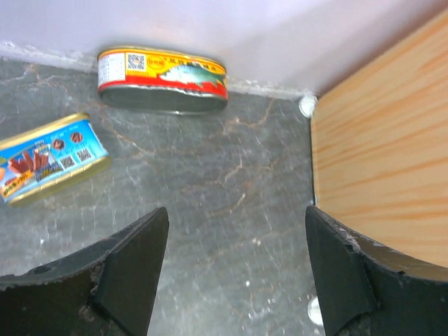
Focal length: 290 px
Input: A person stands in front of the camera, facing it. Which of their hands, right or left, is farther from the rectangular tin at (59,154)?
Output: Left
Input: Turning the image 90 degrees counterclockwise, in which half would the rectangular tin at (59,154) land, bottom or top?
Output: Bottom
